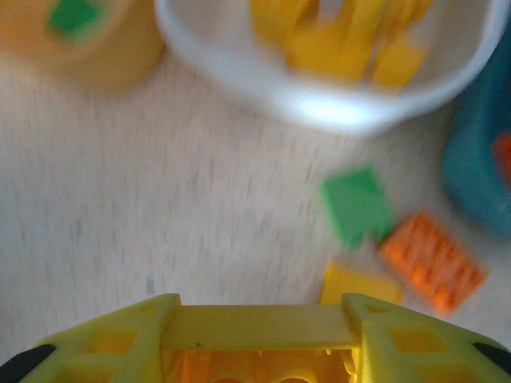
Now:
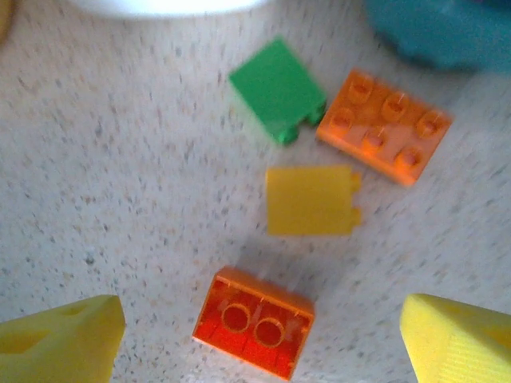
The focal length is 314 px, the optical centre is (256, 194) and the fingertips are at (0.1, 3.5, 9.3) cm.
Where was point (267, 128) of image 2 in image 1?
[340, 227]
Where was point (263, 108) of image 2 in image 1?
[341, 212]
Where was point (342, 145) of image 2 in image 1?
[397, 262]
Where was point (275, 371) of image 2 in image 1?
out of view
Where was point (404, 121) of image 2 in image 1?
[450, 263]
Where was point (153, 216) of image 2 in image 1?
[218, 267]
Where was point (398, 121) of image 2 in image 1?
[446, 262]
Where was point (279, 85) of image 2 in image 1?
[359, 198]
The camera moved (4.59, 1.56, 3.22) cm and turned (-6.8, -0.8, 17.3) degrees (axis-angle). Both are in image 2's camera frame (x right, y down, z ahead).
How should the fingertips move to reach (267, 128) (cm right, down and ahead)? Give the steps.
Match in image 1: (340, 227)
Lens distortion: small
With the camera's turn undone = (340, 227) rotated by (6.8, 0.8, -17.3) degrees = (345, 163)
Shift in x = 345 − 267 = 78 px
Pixels from centre = 345 − 256 = 89 px
Depth = (focal length × move right − pixels from centre × move ahead) ÷ shift = (314 × 4.59 − 89 × 3.22) ÷ 78 = (1441.26 − 286.58) ÷ 78 = 1154.68 ÷ 78 = 14.8 cm
Right of the camera = (x − centre x) × depth ÷ focal length = (267 − 256) × 14.8 ÷ 314 = 0.5 cm
Down from the camera = (y − centre y) × depth ÷ focal length = (128 − 194) × 14.8 ÷ 314 = -3.1 cm
Offset = (right, down, depth) − fingertips = (0.5, -3.1, 14.8) − (0.1, 3.5, 9.3) = (0.4, -6.6, 5.5) cm
Would closing now pinch that exact spot? no
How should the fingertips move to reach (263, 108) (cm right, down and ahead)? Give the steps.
Match in image 1: (341, 212)
Lens distortion: small
With the camera's turn undone = (341, 212) rotated by (6.8, 0.8, -17.3) degrees = (342, 148)
Shift in x = 342 − 263 = 79 px
Pixels from centre = 342 − 256 = 86 px
Depth = (focal length × move right − pixels from centre × move ahead) ÷ shift = (314 × 4.59 − 86 × 3.22) ÷ 79 = (1441.26 − 276.92) ÷ 79 = 1164.34 ÷ 79 = 14.7 cm
Right of the camera = (x − centre x) × depth ÷ focal length = (263 − 256) × 14.7 ÷ 314 = 0.3 cm
Down from the camera = (y − centre y) × depth ÷ focal length = (108 − 194) × 14.7 ÷ 314 = -4.0 cm
Offset = (right, down, depth) − fingertips = (0.3, -4.0, 14.7) − (0.1, 3.5, 9.3) = (0.2, -7.5, 5.4) cm
Would closing now pinch that exact spot? no
